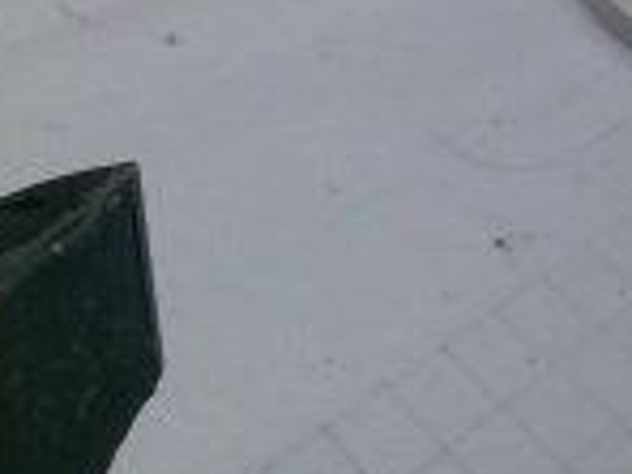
Prompt: how far away is the point at (57,108) from the camera in this shot
Options: 33.5 centimeters | 15.5 centimeters | 22.8 centimeters
Response: 33.5 centimeters

Prompt: Estimate how far the point at (429,147) lies from the point at (125,356) in the physical scene.
Options: 10.8 centimeters | 23.2 centimeters
Response: 23.2 centimeters

Prompt: Estimate the distance from the camera to the point at (599,211).
Options: 42.0 centimeters | 19.8 centimeters | 28.8 centimeters
Response: 28.8 centimeters

Prompt: the point at (309,382) vs the point at (587,104), which is further away
Options: the point at (587,104) | the point at (309,382)
Response: the point at (587,104)

Prompt: Depth to the point at (125,356), please.
Options: 4.8 centimeters | 9.1 centimeters
Response: 9.1 centimeters

Prompt: distance camera the point at (309,467)
Options: 38.5 centimeters | 23.6 centimeters
Response: 23.6 centimeters

Prompt: Estimate the real-world distance between the point at (309,467) and the point at (57,108).
Options: 5.9 centimeters | 27.4 centimeters | 9.9 centimeters | 16.4 centimeters
Response: 16.4 centimeters

